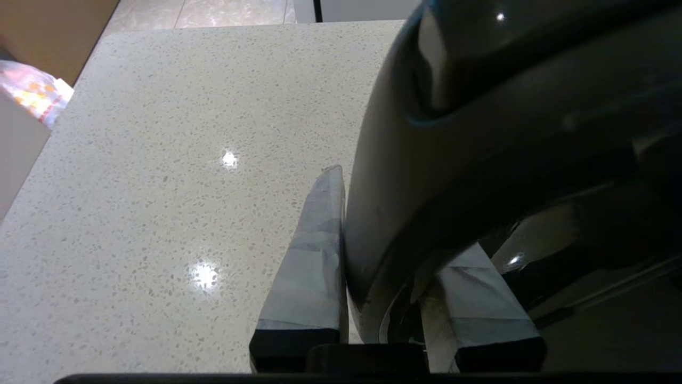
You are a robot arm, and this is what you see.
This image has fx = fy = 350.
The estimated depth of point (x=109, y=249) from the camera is 31.4 centimeters.
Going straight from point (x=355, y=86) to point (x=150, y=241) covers 26.7 centimeters.
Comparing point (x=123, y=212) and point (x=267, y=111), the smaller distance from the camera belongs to point (x=123, y=212).
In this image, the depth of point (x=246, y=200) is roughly 33.0 centimeters.
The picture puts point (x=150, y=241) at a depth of 31.6 centimeters.
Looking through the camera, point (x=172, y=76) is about 42.7 centimeters away.
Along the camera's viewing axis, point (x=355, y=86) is 39.8 centimeters out.
